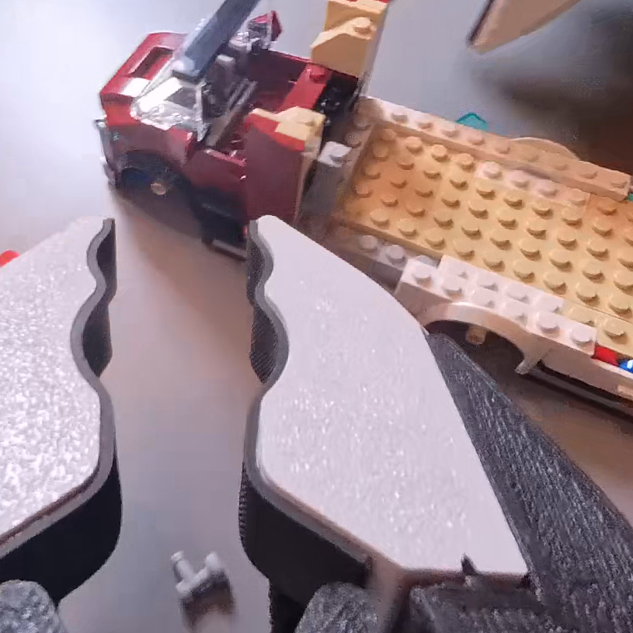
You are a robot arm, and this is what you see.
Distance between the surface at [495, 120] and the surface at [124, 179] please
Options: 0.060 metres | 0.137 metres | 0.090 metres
0.137 metres

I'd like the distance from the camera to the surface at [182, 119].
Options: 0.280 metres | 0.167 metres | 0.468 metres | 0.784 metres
0.167 metres

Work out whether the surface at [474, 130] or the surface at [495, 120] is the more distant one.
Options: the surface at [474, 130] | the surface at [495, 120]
the surface at [495, 120]

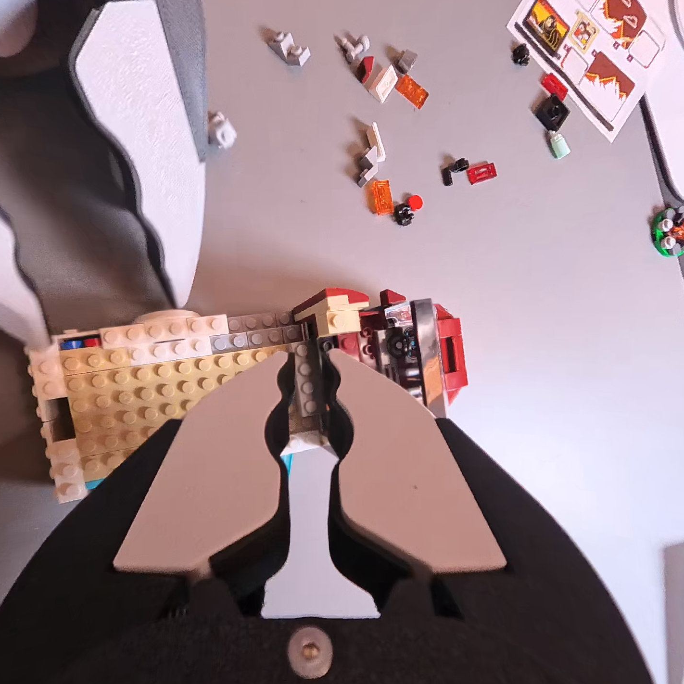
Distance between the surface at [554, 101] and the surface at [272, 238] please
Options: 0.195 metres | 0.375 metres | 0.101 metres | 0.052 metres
0.195 metres

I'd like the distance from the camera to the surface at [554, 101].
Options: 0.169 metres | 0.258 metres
0.258 metres

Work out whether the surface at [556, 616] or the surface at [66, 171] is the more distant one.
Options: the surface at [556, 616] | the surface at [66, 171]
the surface at [66, 171]

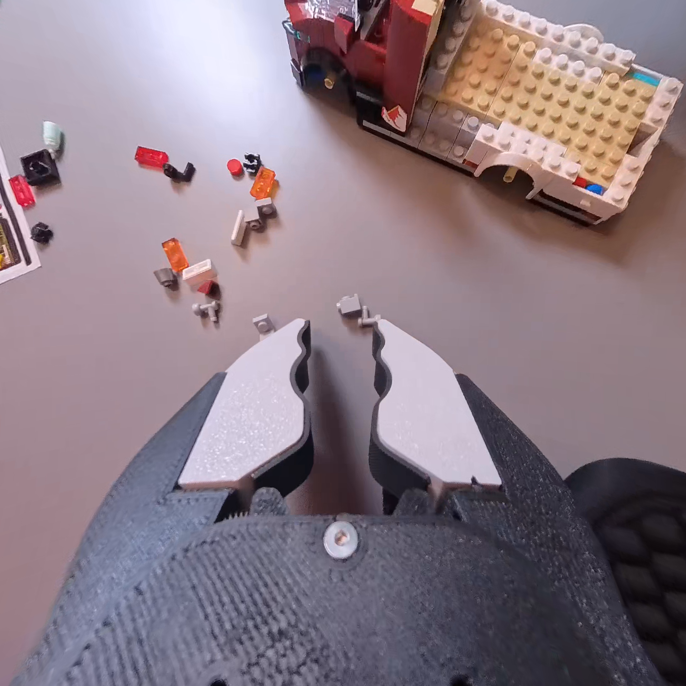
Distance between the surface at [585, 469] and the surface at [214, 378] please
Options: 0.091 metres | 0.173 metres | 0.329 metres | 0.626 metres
0.173 metres

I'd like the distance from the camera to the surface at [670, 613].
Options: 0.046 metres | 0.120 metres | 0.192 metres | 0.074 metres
0.120 metres

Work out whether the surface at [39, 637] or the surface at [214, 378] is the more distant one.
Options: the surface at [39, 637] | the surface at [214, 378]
the surface at [39, 637]

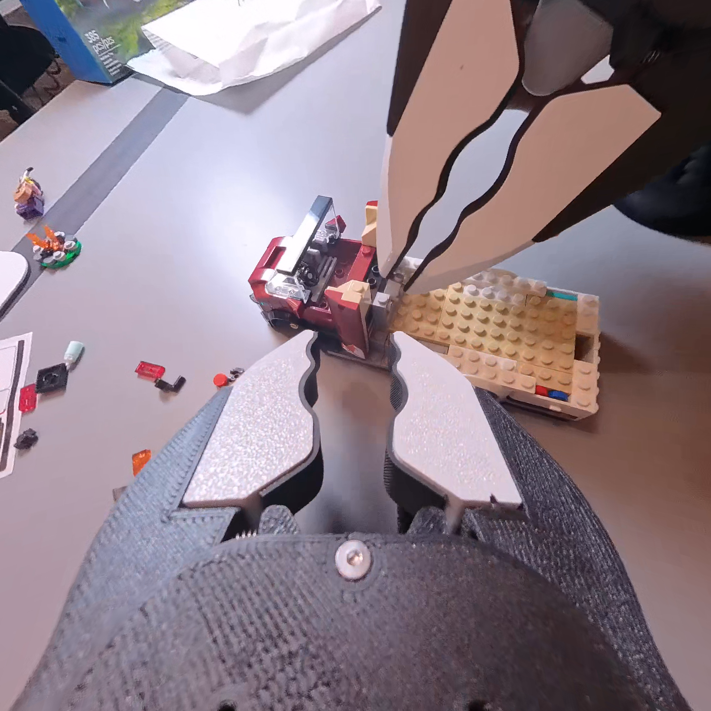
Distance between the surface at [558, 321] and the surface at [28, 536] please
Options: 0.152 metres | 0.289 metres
0.289 metres

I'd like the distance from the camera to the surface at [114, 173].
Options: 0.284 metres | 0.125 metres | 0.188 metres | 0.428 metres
0.284 metres

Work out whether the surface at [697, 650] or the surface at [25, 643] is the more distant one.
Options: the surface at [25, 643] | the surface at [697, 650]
the surface at [25, 643]

